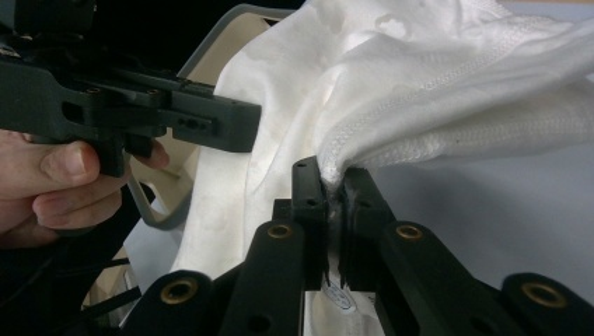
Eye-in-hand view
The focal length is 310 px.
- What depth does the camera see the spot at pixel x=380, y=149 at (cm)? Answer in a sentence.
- The spot at pixel x=380, y=149 sits 9.8 cm from the camera.
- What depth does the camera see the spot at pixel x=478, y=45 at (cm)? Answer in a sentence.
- The spot at pixel x=478, y=45 sits 13.2 cm from the camera.
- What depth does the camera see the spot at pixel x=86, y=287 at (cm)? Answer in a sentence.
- The spot at pixel x=86, y=287 sits 135.4 cm from the camera.
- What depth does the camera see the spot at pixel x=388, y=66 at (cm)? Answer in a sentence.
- The spot at pixel x=388, y=66 sits 13.0 cm from the camera.
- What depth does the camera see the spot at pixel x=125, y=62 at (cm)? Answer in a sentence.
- The spot at pixel x=125, y=62 sits 17.1 cm from the camera.
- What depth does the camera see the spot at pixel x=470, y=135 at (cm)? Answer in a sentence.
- The spot at pixel x=470, y=135 sits 10.6 cm from the camera.
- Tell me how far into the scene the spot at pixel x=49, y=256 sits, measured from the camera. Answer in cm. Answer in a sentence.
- Along the camera's viewing axis, the spot at pixel x=49, y=256 is 19.4 cm out.
